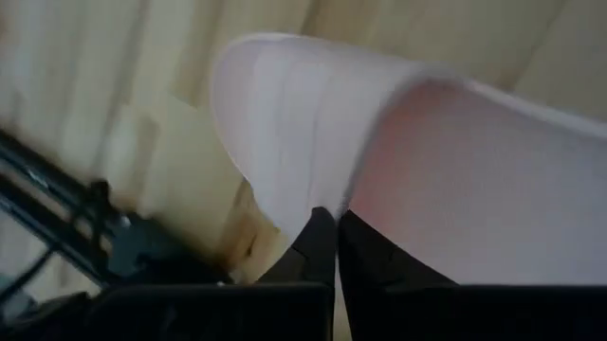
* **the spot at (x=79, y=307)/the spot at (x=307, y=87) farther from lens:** spot at (x=79, y=307)
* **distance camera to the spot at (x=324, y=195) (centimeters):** 11
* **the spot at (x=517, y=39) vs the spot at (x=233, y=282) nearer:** spot at (x=517, y=39)
